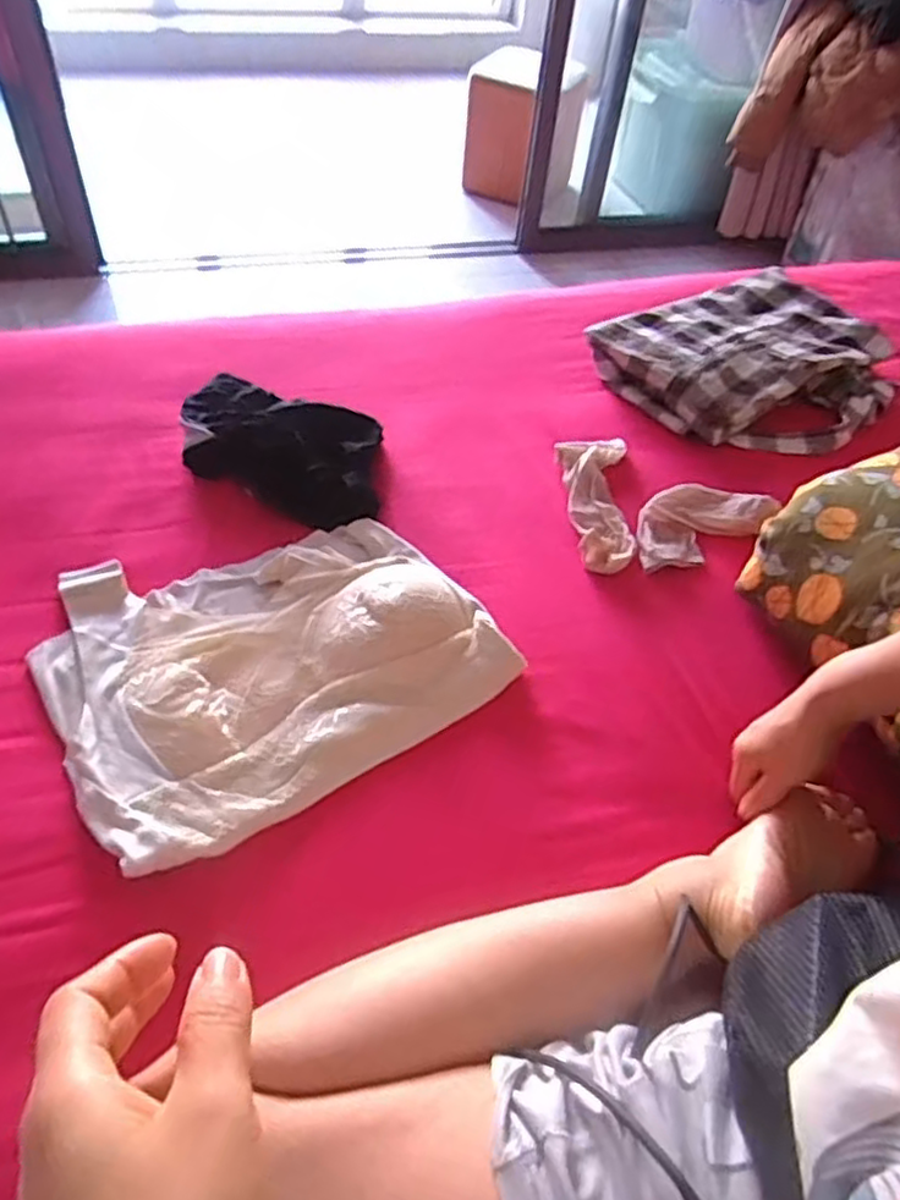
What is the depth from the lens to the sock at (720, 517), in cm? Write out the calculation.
Opposite edges: (637, 522), (780, 507)
Real size across the line of sight ≈ 13.5 cm
Size in pixels = √((780 − 637)² + (522 − 507)²) = 144 px
Focal length ≈ 790 px
Depth = focal length × real size ÷ size in pixels = 790 × 13.5 ÷ 144 = 74.1 cm
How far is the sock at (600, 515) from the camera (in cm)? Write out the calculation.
Opposite edges: (590, 441), (604, 575)
Real size across the line of sight ≈ 13.1 cm
Size in pixels = √((604 − 590)² + (575 − 441)²) = 135 px
Depth = focal length × real size ÷ size in pixels = 790 × 13.1 ÷ 135 = 76.7 cm
